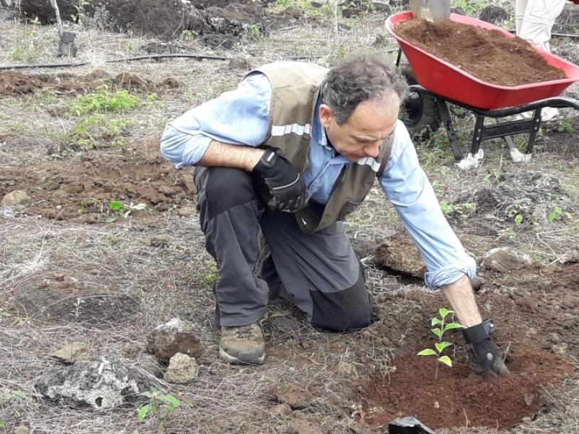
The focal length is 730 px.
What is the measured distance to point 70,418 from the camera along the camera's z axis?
8.26ft

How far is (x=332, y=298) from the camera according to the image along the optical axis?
10.4 ft

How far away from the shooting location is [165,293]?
342 centimetres

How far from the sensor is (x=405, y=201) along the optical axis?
2.84 metres

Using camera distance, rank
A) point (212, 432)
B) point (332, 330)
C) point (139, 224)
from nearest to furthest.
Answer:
point (212, 432)
point (332, 330)
point (139, 224)

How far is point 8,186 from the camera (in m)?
4.52

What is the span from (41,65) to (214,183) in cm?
510

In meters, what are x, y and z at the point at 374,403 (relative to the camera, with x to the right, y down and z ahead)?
(0.33, 0.72, 2.79)

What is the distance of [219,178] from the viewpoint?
9.37 ft

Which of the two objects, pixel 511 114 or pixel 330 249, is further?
pixel 511 114

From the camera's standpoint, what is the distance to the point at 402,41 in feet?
16.8

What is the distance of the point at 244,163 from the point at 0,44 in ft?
21.3

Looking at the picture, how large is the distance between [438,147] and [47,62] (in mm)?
4292

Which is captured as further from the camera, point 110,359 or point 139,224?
point 139,224

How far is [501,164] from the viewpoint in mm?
5259

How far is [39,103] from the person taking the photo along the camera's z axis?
243 inches

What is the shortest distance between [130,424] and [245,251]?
82cm

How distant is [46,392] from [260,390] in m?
0.76

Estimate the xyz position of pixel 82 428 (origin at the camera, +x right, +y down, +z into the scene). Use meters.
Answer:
(-0.70, 0.71, 2.48)

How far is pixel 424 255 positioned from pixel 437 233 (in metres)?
0.11

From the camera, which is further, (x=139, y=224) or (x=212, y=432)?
(x=139, y=224)

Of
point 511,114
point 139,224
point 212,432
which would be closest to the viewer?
point 212,432

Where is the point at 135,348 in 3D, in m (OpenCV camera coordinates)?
(-0.62, 0.53, 2.97)
